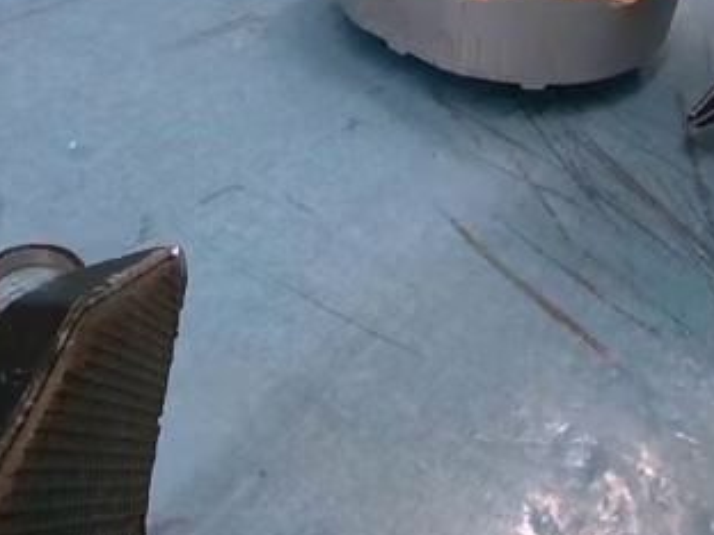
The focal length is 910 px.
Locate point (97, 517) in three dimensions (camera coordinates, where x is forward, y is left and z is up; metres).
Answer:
(0.084, 0.023, -0.022)

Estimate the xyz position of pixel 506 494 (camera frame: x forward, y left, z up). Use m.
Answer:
(0.147, -0.024, -0.036)

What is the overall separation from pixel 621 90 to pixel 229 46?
10.3 centimetres

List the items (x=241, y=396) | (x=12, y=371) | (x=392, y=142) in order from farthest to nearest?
(x=392, y=142)
(x=241, y=396)
(x=12, y=371)

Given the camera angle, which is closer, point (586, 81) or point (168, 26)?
point (586, 81)

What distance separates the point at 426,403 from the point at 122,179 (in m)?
0.08

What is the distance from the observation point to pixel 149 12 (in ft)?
0.80

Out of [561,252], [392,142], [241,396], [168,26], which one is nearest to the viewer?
[241,396]

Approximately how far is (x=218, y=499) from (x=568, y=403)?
6.2 cm

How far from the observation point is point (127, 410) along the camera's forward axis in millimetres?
91

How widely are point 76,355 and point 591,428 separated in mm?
103

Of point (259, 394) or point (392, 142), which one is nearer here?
point (259, 394)

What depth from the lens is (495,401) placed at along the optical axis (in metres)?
0.16

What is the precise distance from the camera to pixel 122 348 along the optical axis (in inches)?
3.55

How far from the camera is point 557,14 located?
19.8 centimetres

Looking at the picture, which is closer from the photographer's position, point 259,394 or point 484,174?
point 259,394

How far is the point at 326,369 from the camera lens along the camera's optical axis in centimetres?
16.3

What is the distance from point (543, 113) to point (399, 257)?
66mm

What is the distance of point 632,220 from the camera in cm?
19.5

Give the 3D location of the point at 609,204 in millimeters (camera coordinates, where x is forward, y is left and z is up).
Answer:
(199, -56, 14)

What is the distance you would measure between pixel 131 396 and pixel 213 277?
0.277 ft

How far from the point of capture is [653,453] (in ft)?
0.51

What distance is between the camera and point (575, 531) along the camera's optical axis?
0.469 feet
